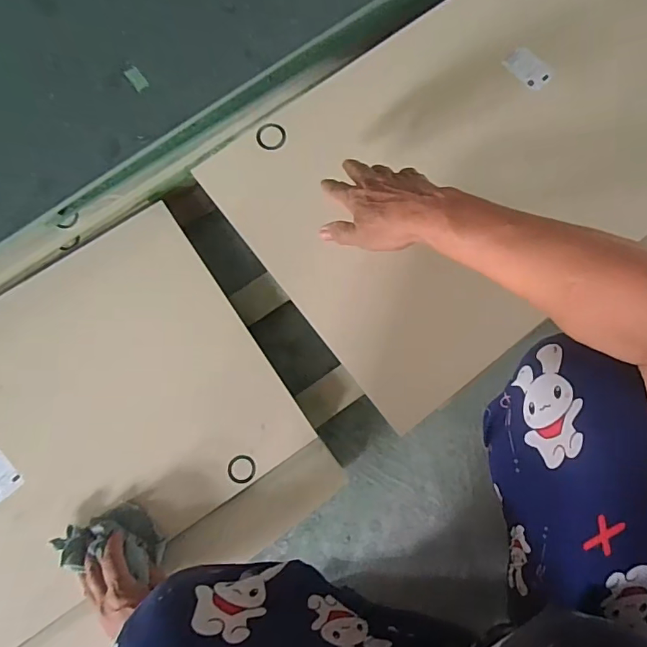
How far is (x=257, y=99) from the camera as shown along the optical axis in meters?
0.69

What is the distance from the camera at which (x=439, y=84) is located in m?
0.56

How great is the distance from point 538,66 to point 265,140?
0.34 meters

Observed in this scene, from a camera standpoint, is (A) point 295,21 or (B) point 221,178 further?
(A) point 295,21

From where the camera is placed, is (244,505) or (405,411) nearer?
(405,411)

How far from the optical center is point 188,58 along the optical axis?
24.75 inches

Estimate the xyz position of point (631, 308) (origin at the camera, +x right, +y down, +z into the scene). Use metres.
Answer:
(0.174, -0.009, 0.243)

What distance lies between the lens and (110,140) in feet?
2.03

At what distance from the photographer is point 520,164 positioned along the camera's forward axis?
53.8 cm

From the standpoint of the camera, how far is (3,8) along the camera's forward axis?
646 millimetres

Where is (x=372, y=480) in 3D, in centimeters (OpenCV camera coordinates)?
(7.2, 21.0, 61.8)

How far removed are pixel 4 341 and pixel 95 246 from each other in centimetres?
15.7

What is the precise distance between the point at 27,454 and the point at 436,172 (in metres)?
0.58

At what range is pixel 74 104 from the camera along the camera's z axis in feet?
2.09

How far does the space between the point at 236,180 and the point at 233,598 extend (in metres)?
0.42

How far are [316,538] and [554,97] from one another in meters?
0.62

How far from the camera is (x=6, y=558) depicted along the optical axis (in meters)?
0.59

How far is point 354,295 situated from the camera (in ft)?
1.71

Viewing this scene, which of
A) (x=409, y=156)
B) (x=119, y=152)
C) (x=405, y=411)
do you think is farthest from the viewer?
(x=119, y=152)

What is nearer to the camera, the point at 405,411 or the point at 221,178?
the point at 405,411

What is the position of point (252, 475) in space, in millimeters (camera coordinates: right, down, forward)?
(-79, 187, 595)

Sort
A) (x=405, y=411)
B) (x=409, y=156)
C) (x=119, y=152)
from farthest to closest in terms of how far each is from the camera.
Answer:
(x=119, y=152), (x=409, y=156), (x=405, y=411)

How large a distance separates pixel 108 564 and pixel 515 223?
53.7 centimetres
